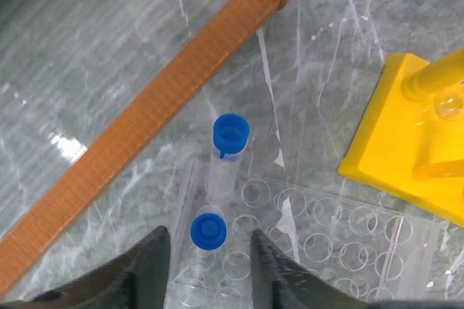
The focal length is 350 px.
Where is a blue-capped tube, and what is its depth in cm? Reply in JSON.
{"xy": [208, 232], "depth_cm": 12.2}
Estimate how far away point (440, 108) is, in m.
0.193
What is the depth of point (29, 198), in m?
0.204
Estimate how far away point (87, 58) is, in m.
0.204
